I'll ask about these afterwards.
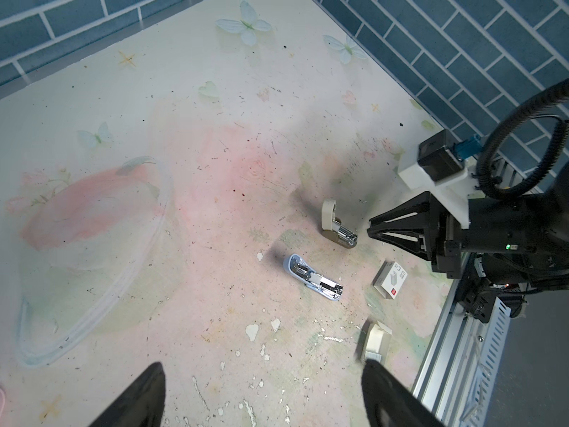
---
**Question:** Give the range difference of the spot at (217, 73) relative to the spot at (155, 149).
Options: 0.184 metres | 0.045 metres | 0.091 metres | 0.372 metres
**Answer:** 0.091 metres

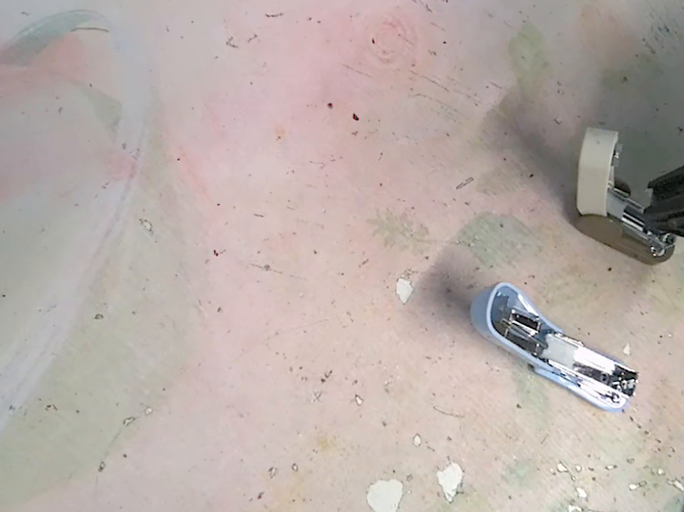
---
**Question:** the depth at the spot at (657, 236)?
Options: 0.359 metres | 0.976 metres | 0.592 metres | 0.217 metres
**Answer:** 0.359 metres

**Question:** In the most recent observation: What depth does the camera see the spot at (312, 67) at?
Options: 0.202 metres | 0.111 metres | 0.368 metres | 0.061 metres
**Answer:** 0.368 metres

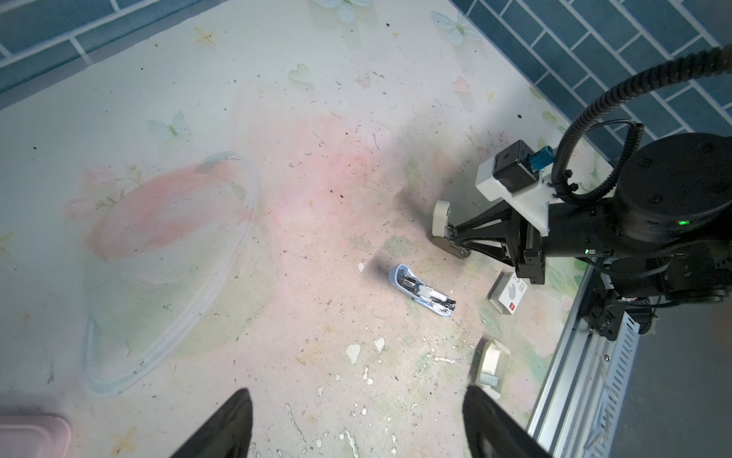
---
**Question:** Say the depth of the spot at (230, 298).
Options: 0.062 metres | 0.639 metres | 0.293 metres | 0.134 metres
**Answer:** 0.293 metres

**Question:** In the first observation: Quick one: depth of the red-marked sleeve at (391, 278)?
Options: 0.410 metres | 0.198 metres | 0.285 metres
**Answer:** 0.410 metres

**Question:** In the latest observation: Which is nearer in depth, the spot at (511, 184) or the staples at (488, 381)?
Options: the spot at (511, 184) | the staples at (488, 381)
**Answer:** the spot at (511, 184)

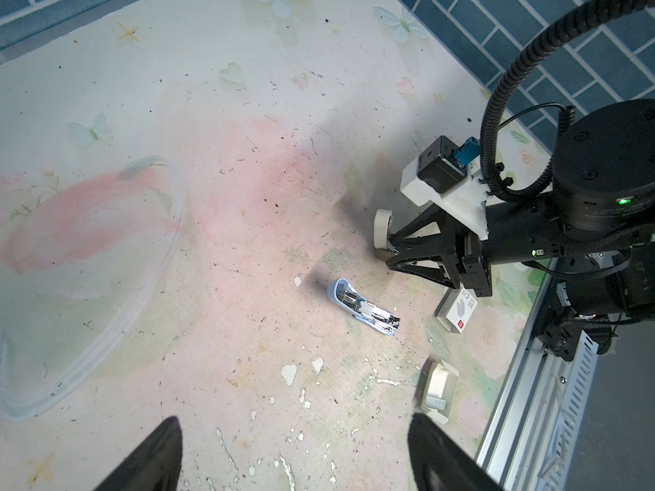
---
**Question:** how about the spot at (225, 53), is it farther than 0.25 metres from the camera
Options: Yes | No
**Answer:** Yes

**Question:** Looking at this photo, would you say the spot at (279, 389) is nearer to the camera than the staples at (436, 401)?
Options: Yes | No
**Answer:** Yes

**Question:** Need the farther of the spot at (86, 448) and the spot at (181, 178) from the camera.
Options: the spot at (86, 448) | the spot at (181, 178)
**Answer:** the spot at (181, 178)

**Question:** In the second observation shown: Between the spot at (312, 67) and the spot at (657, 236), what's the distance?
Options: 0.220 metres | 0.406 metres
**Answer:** 0.220 metres

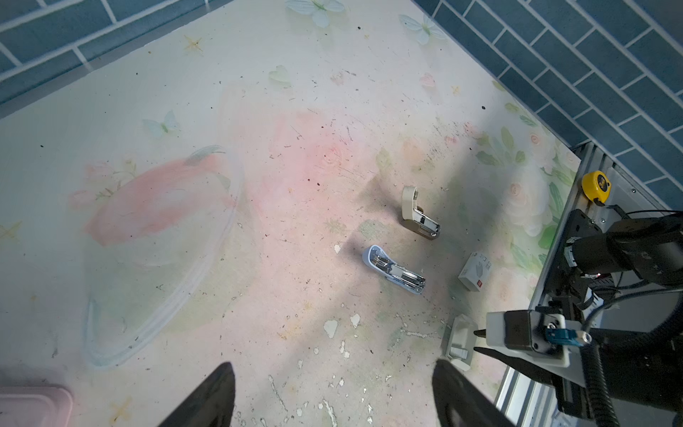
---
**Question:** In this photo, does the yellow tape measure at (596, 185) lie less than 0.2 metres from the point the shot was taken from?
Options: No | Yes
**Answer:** No

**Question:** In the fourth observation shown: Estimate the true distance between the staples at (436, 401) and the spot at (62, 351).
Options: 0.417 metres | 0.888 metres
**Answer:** 0.417 metres

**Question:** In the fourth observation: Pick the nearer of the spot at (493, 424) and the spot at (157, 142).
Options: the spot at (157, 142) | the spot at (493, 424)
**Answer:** the spot at (157, 142)

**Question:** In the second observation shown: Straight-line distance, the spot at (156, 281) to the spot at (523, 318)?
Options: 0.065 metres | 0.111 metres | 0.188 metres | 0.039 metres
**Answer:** 0.188 metres

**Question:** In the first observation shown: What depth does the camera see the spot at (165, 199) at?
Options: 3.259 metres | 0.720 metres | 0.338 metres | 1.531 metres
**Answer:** 0.338 metres

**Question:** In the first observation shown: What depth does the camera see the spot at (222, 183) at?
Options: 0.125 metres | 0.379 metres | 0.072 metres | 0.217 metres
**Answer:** 0.379 metres

